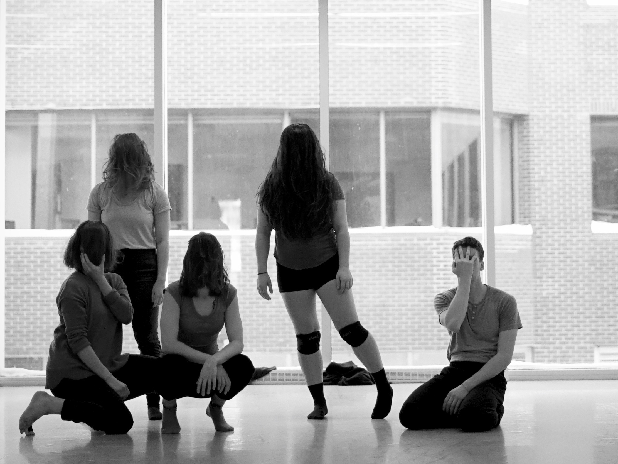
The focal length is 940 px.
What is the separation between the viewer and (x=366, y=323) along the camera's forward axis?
22.9ft

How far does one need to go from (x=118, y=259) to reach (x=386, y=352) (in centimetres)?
269

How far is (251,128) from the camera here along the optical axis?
7.01 metres

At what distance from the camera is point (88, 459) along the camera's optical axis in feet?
13.1

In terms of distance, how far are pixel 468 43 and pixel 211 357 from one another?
3623mm

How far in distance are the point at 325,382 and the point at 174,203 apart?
1787 millimetres

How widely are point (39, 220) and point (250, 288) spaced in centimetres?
163

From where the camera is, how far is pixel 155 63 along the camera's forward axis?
695cm

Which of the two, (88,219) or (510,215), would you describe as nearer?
(88,219)

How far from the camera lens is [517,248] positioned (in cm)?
698

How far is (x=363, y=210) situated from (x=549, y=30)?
6.46 feet

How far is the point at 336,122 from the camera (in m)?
6.99

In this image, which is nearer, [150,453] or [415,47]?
[150,453]

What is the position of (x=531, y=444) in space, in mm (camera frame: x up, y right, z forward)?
(-939, 990, 4176)

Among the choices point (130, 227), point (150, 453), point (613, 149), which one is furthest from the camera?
point (613, 149)

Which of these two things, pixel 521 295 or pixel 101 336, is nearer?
pixel 101 336

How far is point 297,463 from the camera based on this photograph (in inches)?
151

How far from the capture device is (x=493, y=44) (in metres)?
6.90

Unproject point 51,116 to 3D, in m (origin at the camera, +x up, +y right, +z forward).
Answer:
(0.86, -1.91, 7.05)

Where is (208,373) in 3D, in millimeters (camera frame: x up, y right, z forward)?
(-645, -457, 4389)

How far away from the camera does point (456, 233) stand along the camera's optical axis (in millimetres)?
6958

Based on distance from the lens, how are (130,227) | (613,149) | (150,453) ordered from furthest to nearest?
(613,149)
(130,227)
(150,453)

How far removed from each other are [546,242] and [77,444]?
3.96 meters
